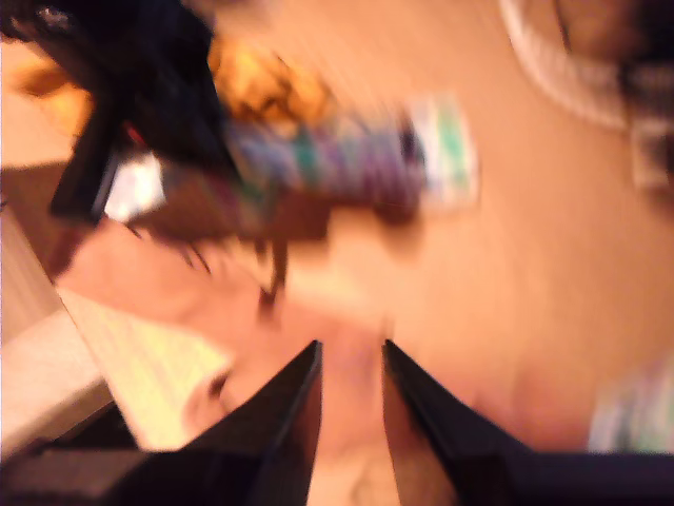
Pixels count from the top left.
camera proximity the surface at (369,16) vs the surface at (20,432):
the surface at (369,16)
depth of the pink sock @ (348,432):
31.5 centimeters
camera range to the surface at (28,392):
107.1 centimeters
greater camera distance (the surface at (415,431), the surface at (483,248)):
the surface at (483,248)
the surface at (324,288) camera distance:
35.1 centimeters
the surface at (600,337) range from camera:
33.1 centimeters
